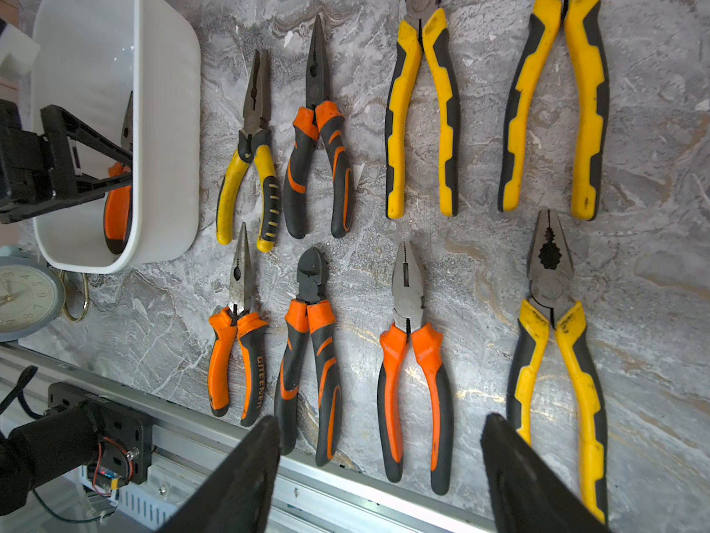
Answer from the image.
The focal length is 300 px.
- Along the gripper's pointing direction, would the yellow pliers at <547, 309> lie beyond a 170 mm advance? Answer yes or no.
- no
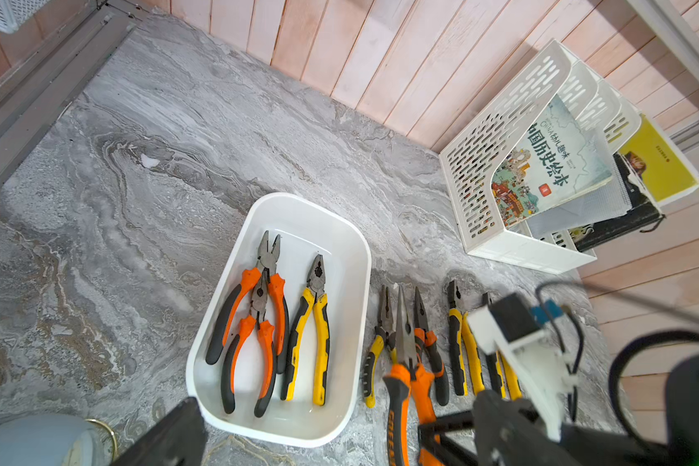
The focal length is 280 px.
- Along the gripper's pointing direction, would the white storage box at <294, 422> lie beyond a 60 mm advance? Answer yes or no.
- yes
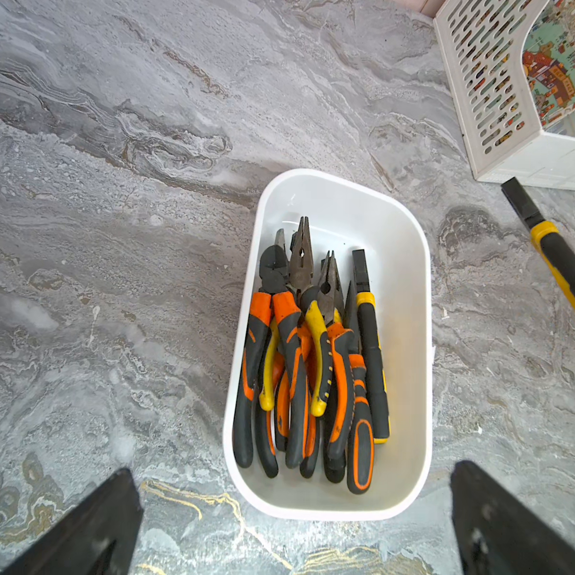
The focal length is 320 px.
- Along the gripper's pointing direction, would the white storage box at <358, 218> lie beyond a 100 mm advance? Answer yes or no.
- yes
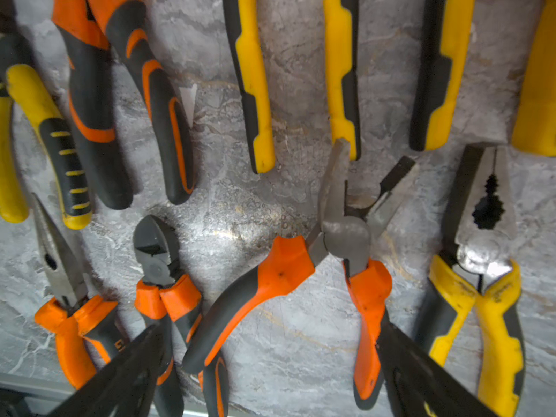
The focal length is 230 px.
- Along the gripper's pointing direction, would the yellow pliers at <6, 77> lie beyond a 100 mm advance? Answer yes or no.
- no
